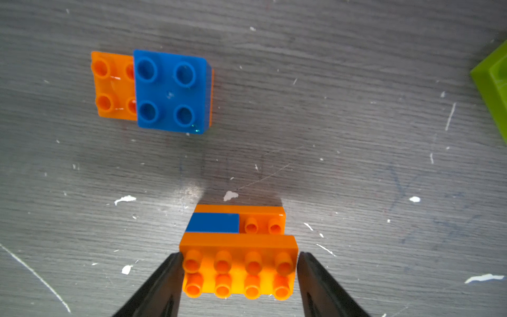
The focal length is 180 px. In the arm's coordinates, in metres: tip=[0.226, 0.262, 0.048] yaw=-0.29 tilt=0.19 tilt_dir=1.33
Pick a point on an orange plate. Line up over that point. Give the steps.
Orange plate: pixel (112, 85)
Going straight down, the gripper lands at: (248, 260)
Gap right in the picture: about -0.074 m
Gap up in the picture: about 0.084 m
Picture right, in the arm's axes = (cos(yaw), sin(yaw)) = (cos(-0.29), sin(-0.29)) = (0.958, -0.286)
Picture up, in the arm's axes = (-sin(yaw), cos(yaw)) = (0.286, 0.958)
Move = gap right * picture right + gap up * picture up = -0.074 * (0.958, -0.286) + 0.084 * (0.286, 0.958) = (-0.047, 0.102) m
Target = tip + move = (0.226, 0.262) + (-0.047, 0.102) = (0.179, 0.364) m
Distance to move = sqrt((-0.047)^2 + 0.102^2) = 0.112 m
Lined up already (within 0.02 m)? 0.112 >= 0.02, so no
